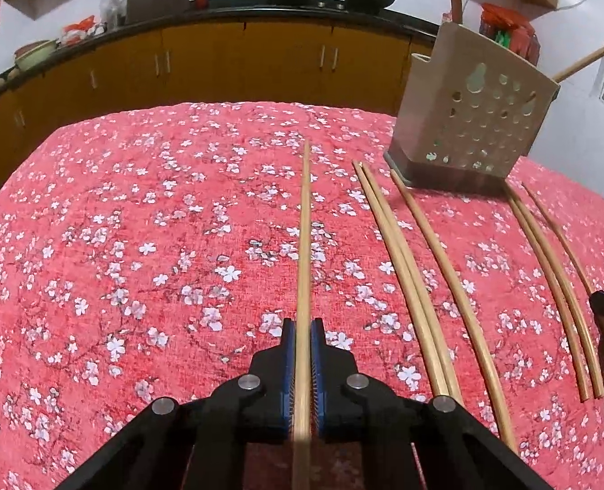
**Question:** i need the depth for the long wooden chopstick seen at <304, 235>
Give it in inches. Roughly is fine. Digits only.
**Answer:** 7

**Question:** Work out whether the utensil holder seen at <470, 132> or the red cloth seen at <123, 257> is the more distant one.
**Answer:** utensil holder

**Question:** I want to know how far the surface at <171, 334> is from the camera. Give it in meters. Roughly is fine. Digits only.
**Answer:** 0.12

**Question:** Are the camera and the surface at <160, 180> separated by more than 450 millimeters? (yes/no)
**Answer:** No

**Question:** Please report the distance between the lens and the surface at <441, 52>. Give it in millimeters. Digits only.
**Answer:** 139

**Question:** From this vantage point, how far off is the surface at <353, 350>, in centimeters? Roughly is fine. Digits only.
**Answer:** 12

